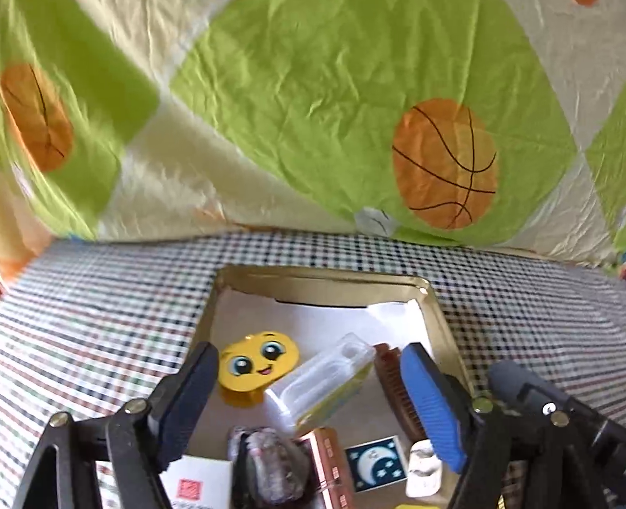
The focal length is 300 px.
Which sits further from the lens, the point at column 267, row 471 or the point at column 295, row 212?
Answer:
point at column 295, row 212
Which object has the greater depth, the point at column 206, row 77 or the point at column 353, row 235?
Answer:
point at column 353, row 235
Say the depth of the point at column 232, row 171. Report lengths in millimetres. Just the number.
Answer:
318
Given the point at column 268, row 216 and the point at column 183, row 140, return the one farther from the camera.
Answer:
point at column 268, row 216
